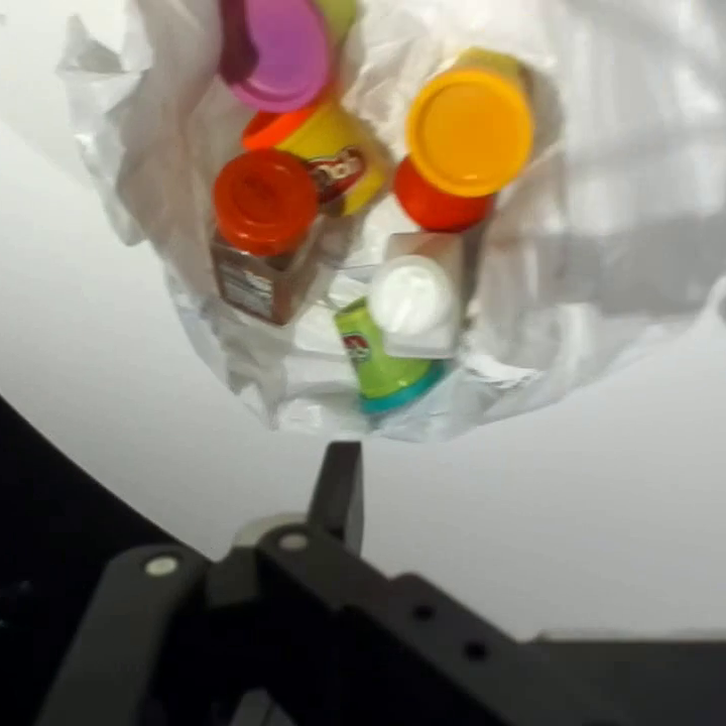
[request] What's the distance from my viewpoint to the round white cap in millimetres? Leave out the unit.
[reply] 326
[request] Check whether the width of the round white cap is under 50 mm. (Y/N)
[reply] Y
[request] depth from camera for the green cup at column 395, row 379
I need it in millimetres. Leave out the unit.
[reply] 385
